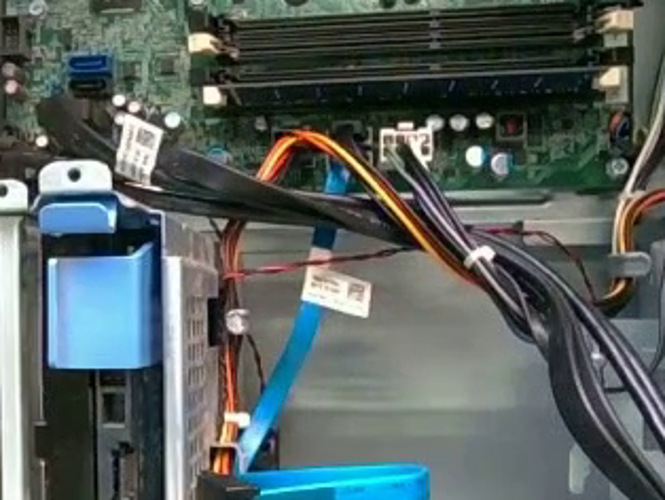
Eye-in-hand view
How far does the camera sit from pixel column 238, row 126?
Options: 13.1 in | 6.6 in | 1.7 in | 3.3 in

13.1 in

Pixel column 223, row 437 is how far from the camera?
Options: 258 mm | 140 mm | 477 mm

258 mm

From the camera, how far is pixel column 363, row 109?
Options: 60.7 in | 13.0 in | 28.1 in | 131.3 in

13.0 in

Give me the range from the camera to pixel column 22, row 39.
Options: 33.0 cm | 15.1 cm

33.0 cm

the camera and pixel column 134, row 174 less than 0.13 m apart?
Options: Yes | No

No

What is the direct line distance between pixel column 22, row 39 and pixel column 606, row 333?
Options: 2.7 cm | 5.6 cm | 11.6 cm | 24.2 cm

24.2 cm

